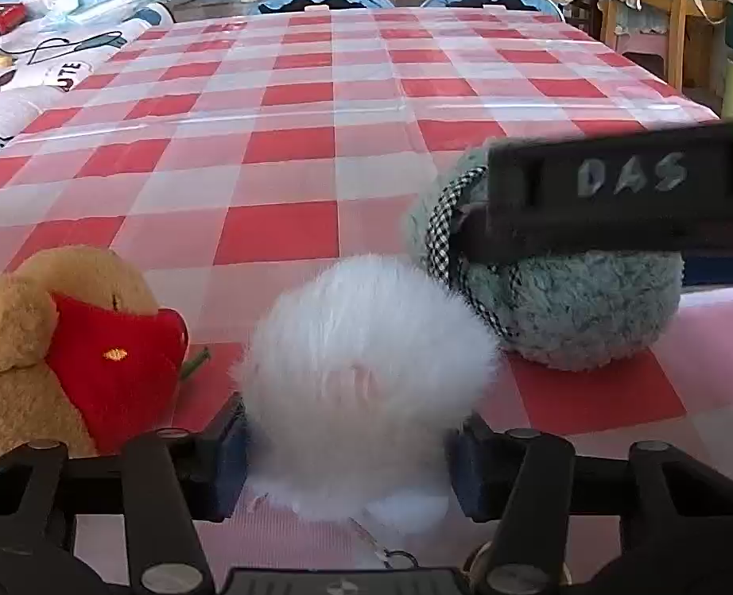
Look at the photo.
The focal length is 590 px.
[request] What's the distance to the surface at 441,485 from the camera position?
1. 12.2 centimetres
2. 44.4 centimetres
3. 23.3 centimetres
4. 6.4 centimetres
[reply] 1
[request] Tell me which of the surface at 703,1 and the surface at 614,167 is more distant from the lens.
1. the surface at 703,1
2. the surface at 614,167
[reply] 1
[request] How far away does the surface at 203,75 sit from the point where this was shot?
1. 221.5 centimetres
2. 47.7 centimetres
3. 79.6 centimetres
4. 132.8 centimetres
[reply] 2
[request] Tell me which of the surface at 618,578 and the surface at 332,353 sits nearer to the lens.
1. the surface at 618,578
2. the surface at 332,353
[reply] 1
